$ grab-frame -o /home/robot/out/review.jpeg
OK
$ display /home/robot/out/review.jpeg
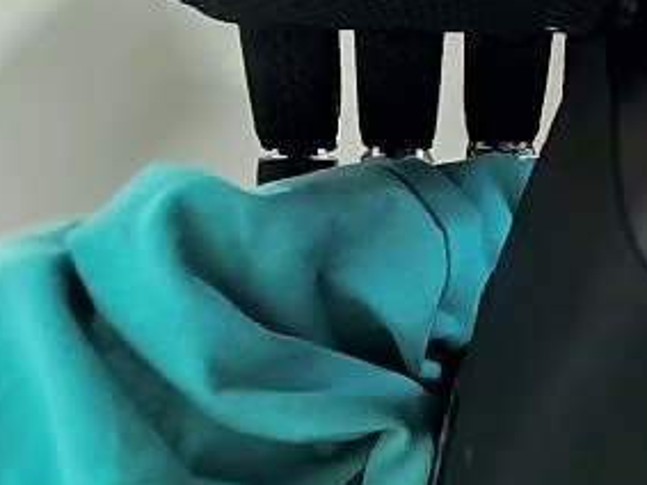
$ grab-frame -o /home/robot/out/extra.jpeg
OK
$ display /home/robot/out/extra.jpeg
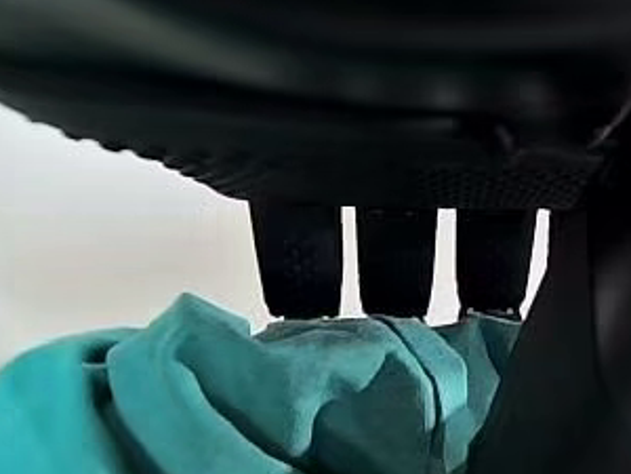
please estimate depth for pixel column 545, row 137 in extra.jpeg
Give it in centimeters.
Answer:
Approx. 7 centimetres
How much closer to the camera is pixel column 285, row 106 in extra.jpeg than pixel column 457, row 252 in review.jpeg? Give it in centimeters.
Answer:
3 centimetres
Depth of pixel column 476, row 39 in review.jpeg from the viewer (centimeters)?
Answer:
Approx. 12 centimetres
